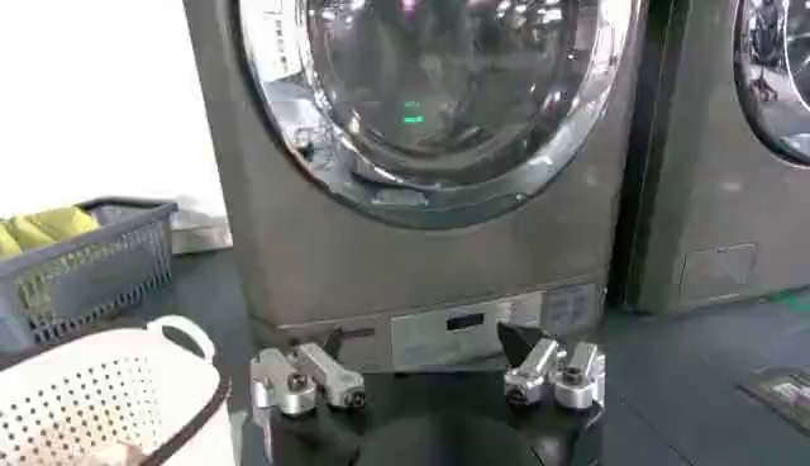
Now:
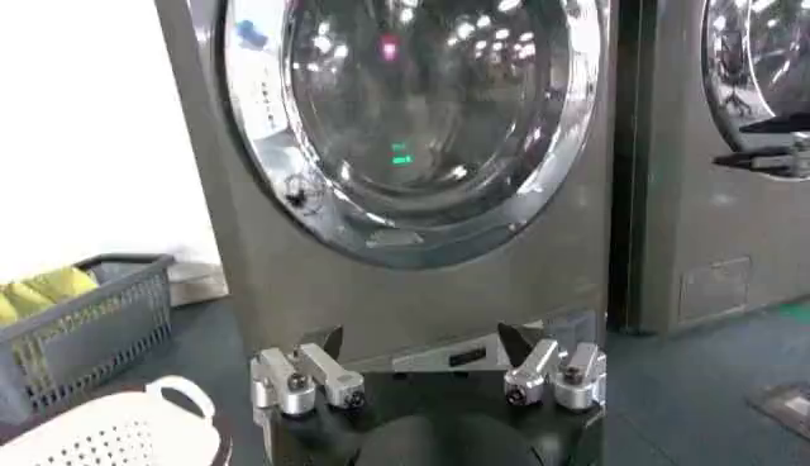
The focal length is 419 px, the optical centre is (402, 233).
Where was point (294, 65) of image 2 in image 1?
[309, 11]
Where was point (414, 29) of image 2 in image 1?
out of view
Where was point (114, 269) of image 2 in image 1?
[116, 212]
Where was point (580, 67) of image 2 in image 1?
[606, 39]
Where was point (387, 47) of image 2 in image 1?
[407, 0]
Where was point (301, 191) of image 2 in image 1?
[311, 144]
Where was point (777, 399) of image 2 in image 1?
[768, 384]
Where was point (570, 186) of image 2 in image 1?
[582, 159]
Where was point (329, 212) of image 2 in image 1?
[337, 167]
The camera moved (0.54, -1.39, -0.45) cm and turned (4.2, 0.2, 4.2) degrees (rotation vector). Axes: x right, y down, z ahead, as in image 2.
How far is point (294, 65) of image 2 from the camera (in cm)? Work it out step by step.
In image 1: (309, 11)
Lens distortion: small
With the camera's turn undone = (309, 11) rotated by (-4.2, -0.2, -4.2) degrees = (296, 56)
Shift in y = 56 - 65 = -9 px, too small to triangulate
Depth by eye: about 55.8 cm
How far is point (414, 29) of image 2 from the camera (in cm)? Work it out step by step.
In image 1: out of view, so can't triangulate
Depth by eye: about 60.6 cm
